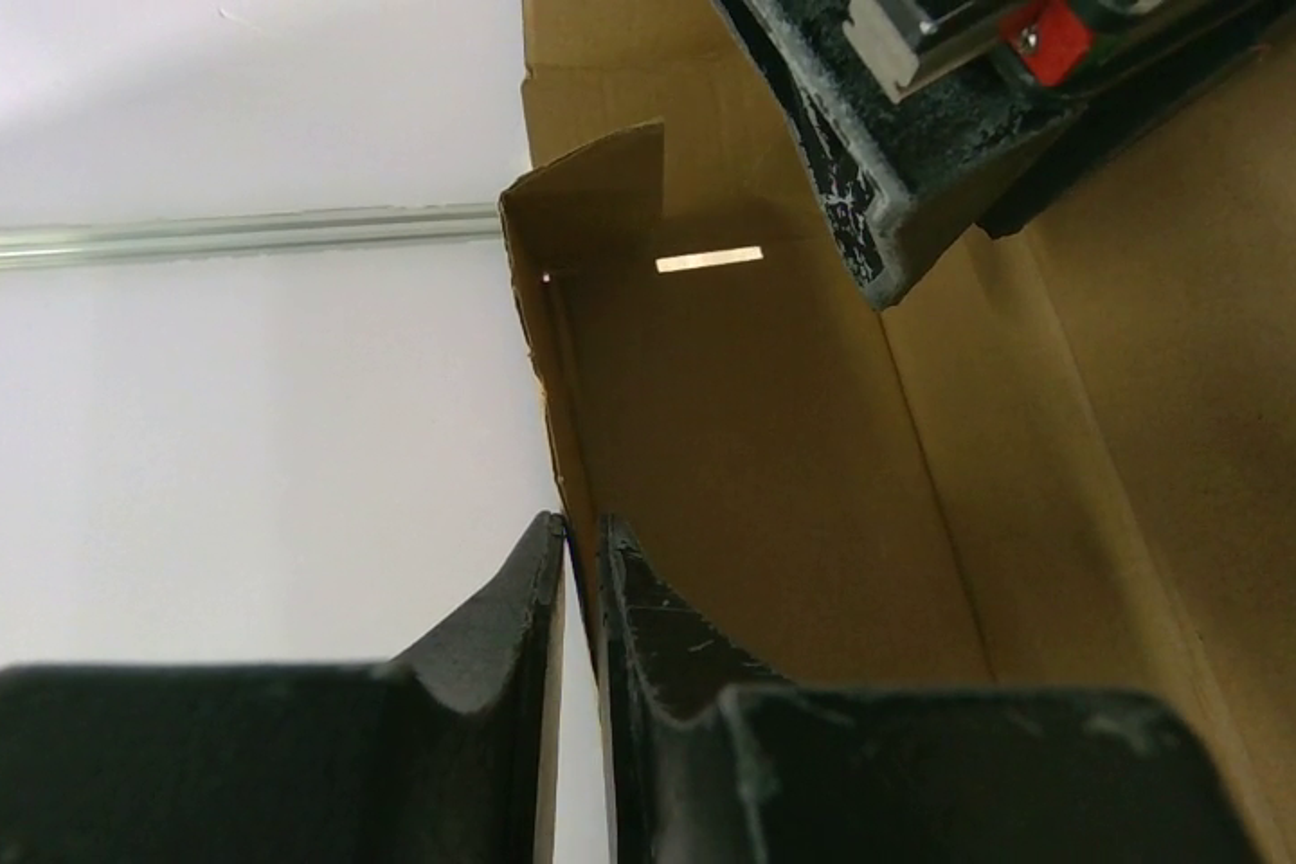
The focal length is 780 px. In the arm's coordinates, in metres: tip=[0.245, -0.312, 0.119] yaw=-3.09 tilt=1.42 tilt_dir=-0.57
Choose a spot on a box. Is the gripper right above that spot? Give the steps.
Box: pixel (983, 486)
Where the gripper would land: (1033, 500)
Offset right in the picture ≈ -0.013 m
Offset up in the picture ≈ -0.001 m
Picture right, in the arm's axes = (cos(yaw), sin(yaw)) = (cos(-3.09), sin(-3.09)) = (-0.999, -0.052)
Picture up, in the arm's axes = (-sin(yaw), cos(yaw)) = (0.052, -0.999)
Move = offset right × picture right + offset up × picture up = -0.013 × (-0.999, -0.052) + (-0.001) × (0.052, -0.999) = (0.013, 0.002) m
New position = tip + move = (0.245, -0.312) + (0.013, 0.002) = (0.258, -0.310) m
Distance to move = √(0.013² + 0.002²) = 0.013 m
Lined up (within 0.02 m)? 0.013 < 0.02, so yes
